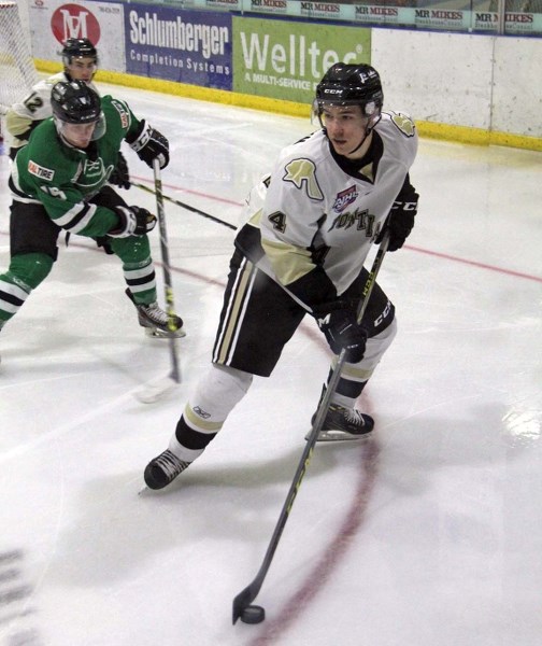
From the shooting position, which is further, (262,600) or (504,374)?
(504,374)

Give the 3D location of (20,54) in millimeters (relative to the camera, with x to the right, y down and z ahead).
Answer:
(-1698, -1822, 6727)

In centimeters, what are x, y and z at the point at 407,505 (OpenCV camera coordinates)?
(36, 48, 262)

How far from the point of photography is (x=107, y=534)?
2506 millimetres

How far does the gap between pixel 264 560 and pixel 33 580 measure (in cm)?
54

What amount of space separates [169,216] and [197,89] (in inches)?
142

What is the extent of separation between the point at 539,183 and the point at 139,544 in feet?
13.5

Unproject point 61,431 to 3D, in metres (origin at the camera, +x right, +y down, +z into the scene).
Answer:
(-0.65, 0.33, 3.06)

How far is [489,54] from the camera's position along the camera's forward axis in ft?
21.5

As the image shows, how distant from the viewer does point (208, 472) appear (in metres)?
2.81

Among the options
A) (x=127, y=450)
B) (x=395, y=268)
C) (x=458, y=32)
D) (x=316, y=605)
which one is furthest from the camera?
(x=458, y=32)

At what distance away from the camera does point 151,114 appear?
7992mm

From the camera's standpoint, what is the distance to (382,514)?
8.46 feet

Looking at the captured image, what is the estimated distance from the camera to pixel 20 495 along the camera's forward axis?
106 inches

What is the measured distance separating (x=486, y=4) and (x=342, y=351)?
472cm

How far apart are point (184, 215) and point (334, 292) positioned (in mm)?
3117

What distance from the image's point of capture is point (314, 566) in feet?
7.75

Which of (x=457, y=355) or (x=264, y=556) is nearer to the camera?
(x=264, y=556)

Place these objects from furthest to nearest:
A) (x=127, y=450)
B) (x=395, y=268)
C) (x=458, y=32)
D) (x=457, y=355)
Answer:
(x=458, y=32)
(x=395, y=268)
(x=457, y=355)
(x=127, y=450)

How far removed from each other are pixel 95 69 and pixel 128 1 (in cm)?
518

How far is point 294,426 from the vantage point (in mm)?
3074

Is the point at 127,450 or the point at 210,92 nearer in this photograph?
the point at 127,450

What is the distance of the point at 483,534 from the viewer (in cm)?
248
